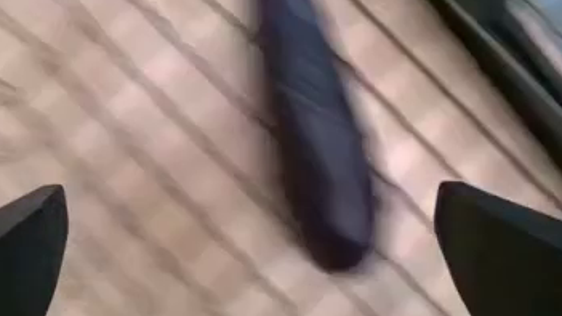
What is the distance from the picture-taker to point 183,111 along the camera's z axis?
246 mm

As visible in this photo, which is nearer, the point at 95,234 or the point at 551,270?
the point at 551,270

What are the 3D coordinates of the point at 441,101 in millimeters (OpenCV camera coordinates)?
(76, -28, 269)

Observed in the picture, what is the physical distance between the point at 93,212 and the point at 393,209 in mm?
144

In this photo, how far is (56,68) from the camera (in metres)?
0.235

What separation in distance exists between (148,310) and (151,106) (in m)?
0.097

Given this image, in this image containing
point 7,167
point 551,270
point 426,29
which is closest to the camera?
point 551,270

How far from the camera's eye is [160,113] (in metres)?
0.245

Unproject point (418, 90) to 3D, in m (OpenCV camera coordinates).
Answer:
(0.065, -0.033, 0.267)

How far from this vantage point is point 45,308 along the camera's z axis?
9.4 cm

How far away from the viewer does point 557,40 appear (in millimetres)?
258

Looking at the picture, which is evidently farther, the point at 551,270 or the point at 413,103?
the point at 413,103

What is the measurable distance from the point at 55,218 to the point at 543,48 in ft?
0.765

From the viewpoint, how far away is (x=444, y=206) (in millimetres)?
112

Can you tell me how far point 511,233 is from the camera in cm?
9.2

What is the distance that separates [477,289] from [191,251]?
16.7 centimetres

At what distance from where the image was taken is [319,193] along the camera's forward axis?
0.721 feet

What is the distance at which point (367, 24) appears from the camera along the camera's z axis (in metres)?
0.262

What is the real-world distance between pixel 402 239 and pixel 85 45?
0.588ft

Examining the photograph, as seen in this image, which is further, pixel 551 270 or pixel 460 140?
pixel 460 140

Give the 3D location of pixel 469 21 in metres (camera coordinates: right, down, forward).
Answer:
(0.085, -0.063, 0.251)

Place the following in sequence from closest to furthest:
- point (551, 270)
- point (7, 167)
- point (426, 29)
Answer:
point (551, 270), point (7, 167), point (426, 29)
